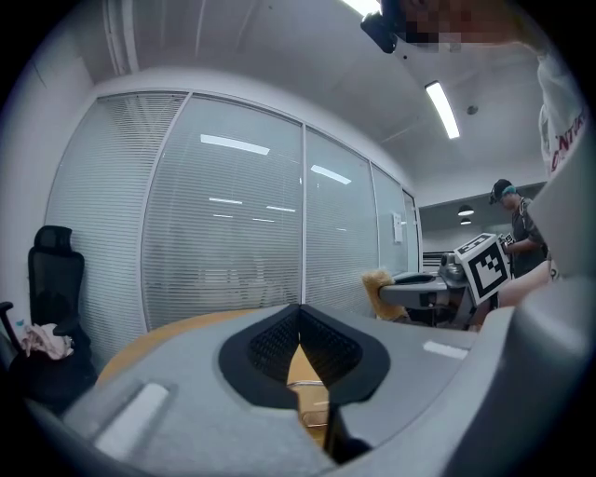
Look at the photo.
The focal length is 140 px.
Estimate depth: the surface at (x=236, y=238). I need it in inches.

34.1 inches

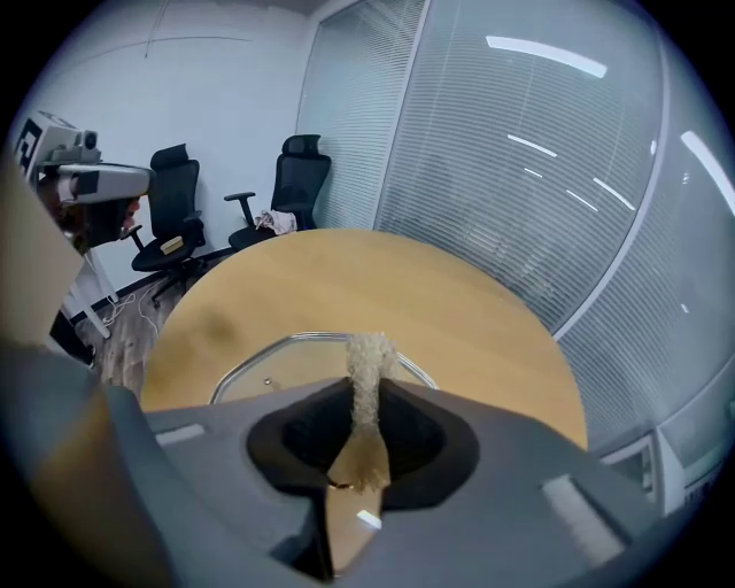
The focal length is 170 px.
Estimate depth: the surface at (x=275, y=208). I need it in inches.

49.3 inches

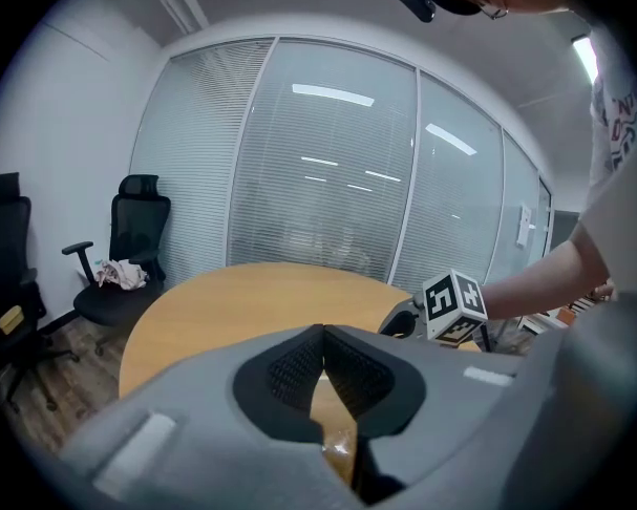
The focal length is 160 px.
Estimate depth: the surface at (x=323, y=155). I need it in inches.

32.8 inches

